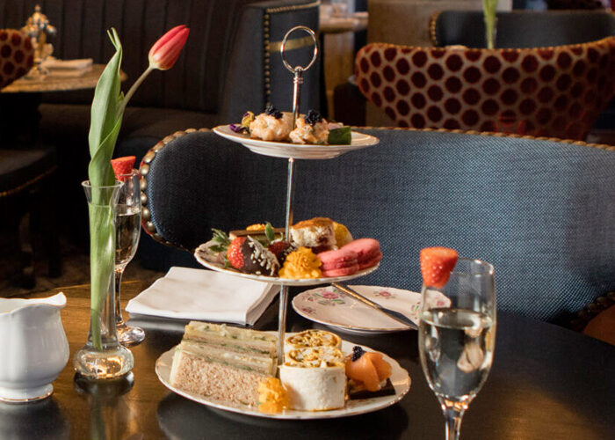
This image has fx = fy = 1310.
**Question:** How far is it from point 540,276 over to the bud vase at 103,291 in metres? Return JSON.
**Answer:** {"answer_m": 0.74}

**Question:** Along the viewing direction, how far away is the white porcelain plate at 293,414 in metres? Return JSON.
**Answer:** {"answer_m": 1.32}

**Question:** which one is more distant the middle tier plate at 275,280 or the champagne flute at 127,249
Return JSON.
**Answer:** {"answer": "champagne flute"}

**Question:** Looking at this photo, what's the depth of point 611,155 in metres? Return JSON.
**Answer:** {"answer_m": 1.88}

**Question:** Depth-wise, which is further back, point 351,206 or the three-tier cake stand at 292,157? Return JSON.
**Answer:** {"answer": "point 351,206"}

